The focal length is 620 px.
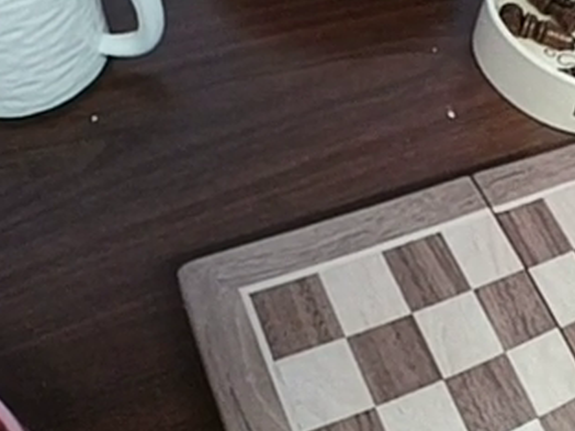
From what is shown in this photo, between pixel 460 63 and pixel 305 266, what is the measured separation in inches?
7.39

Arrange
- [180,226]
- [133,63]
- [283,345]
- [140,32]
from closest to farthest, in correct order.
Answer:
[283,345] → [180,226] → [140,32] → [133,63]

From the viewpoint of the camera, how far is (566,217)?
0.909 ft

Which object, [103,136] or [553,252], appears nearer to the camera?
[553,252]

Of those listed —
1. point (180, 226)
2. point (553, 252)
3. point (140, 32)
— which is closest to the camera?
point (553, 252)

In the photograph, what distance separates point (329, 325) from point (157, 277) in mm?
86

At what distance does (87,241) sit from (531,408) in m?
0.213

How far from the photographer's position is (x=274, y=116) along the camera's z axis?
335 millimetres

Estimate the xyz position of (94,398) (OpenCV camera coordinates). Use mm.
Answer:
(-81, 78, 246)

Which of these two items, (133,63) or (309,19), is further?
(309,19)

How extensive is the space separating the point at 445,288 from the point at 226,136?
0.142 metres

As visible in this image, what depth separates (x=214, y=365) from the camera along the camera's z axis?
234 mm

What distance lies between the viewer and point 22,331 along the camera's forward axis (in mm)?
260

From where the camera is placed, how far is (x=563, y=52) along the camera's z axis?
1.195ft

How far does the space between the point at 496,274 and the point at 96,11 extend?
24.8 cm

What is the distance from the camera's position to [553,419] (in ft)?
0.738

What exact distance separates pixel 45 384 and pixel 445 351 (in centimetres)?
16.9

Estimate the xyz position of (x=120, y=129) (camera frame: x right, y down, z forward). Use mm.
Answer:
(-91, -46, 325)

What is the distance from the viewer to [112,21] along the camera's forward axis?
37.3 centimetres

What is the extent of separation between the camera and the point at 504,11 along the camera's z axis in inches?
14.38

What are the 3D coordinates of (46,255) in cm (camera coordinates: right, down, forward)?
(-11.5, 2.0, 28.1)

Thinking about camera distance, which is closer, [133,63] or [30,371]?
[30,371]

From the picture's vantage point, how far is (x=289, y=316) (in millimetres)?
246
